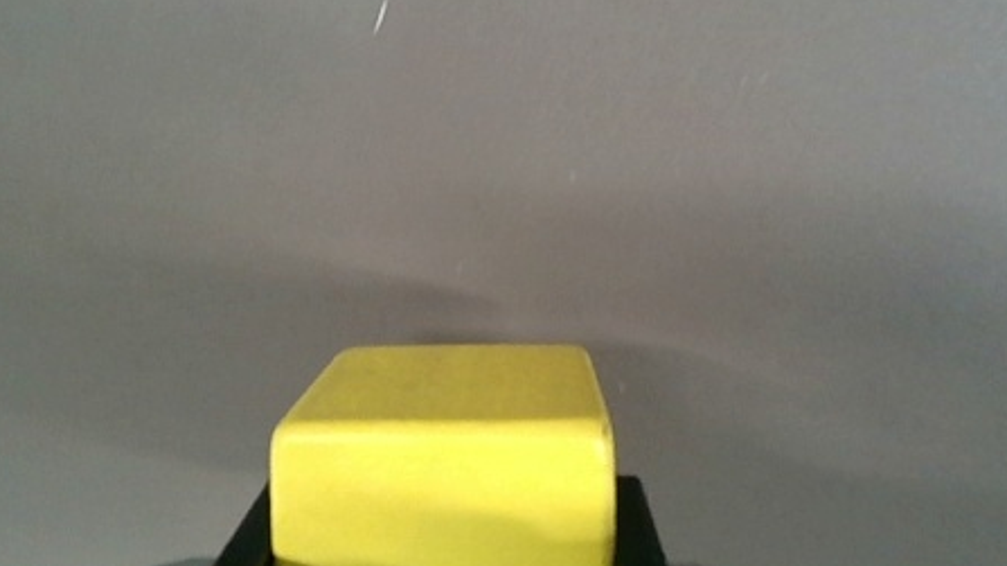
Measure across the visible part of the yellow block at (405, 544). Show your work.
Actual size ≈ 4.9 cm
Edges: (271, 544), (613, 544)
Size in the image = 613 - 271 = 342 px
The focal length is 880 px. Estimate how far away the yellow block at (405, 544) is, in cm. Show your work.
Depth = focal length * actual size / size in the image = 880 * 4.9 / 342 = 12.6 cm
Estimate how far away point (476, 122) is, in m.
0.194
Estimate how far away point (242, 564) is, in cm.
12.7
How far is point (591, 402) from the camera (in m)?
0.139
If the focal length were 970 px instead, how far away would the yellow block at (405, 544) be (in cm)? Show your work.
Depth = focal length * actual size / size in the image = 970 * 4.9 / 342 = 13.9 cm
